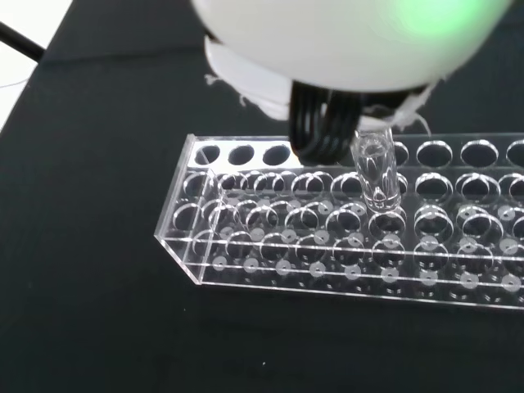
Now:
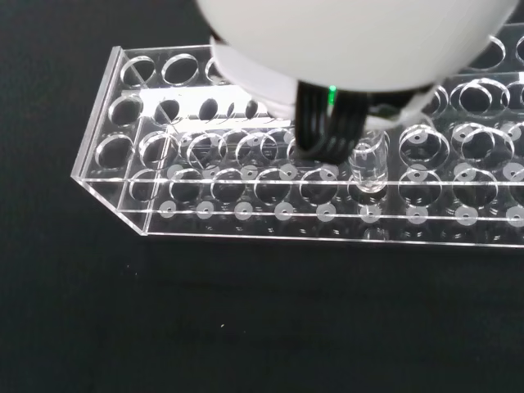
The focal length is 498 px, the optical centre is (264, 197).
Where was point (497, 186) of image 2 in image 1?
[492, 259]
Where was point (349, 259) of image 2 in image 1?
[371, 312]
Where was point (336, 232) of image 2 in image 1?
[359, 288]
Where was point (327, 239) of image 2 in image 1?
[352, 294]
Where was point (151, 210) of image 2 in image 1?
[205, 263]
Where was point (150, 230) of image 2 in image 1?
[203, 280]
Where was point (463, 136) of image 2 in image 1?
[467, 214]
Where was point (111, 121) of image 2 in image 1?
[185, 193]
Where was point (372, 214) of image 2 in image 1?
[391, 275]
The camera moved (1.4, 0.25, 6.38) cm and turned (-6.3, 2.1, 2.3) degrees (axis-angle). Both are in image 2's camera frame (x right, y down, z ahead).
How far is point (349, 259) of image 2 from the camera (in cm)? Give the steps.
Same point in image 1: (371, 312)
Lens distortion: small
With the camera's turn undone = (371, 312) rotated by (6.3, -2.1, -2.3) degrees = (354, 251)
Disparity in y = 251 - 259 = -8 px, too small to triangulate
Depth ~ 26.4 cm
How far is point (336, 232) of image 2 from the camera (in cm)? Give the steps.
Same point in image 1: (359, 288)
Lens distortion: small
With the camera's turn undone = (359, 288) rotated by (6.3, -2.1, -2.3) degrees = (341, 228)
Disparity in x = 341 - 336 = 5 px, too small to triangulate
Depth ~ 27.1 cm
